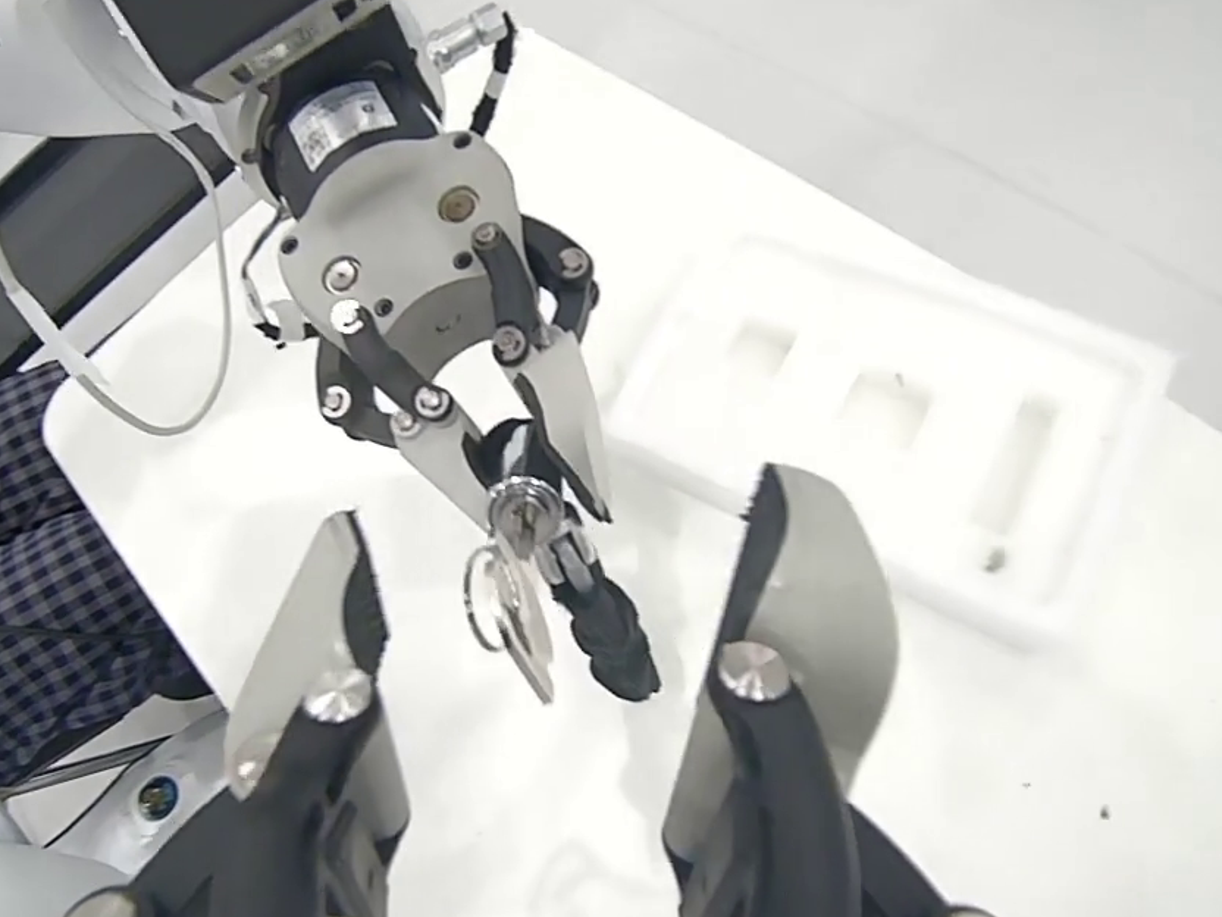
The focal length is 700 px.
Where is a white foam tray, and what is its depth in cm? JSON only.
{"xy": [983, 423], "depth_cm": 43.7}
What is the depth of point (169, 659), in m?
0.680
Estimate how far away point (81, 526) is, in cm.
63.1
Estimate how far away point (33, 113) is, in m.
0.260
